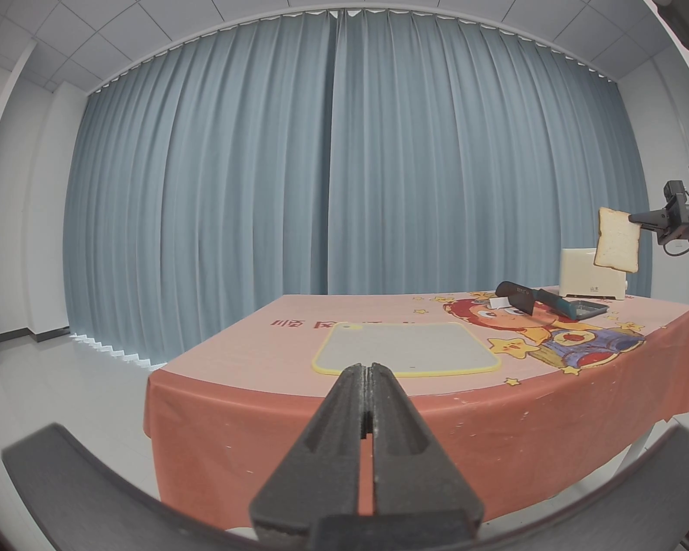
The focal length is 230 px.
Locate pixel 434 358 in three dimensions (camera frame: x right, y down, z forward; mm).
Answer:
(124, 118, 296)

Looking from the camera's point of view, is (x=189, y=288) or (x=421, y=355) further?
(x=189, y=288)

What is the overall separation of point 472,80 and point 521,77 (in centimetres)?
49.0

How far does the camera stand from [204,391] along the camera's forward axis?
21.9 centimetres

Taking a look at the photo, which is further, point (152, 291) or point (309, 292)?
point (152, 291)

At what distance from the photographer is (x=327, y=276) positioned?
1222 mm

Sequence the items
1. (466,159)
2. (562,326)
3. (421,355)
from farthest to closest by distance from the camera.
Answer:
(466,159) > (562,326) > (421,355)

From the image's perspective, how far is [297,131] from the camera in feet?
3.93

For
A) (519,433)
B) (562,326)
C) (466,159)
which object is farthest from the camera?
(466,159)

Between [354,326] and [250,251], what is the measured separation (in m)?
1.07

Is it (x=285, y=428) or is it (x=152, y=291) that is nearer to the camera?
(x=285, y=428)

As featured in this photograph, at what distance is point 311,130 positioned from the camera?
118.5 centimetres

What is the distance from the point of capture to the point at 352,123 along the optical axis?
3.928 ft

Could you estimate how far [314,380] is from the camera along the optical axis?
10.27 inches

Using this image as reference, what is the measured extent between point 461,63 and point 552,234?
4.643ft

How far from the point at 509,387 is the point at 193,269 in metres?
1.66

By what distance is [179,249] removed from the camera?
1346mm

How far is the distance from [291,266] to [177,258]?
0.85 m

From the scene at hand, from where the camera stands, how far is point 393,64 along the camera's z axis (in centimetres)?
110.4

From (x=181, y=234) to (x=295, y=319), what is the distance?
134.0 cm

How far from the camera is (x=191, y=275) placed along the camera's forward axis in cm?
135.9

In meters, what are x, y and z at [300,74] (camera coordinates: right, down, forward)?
(-0.323, -1.340, 1.159)

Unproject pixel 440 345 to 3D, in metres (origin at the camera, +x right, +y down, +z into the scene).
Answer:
(0.152, 0.114, 0.337)
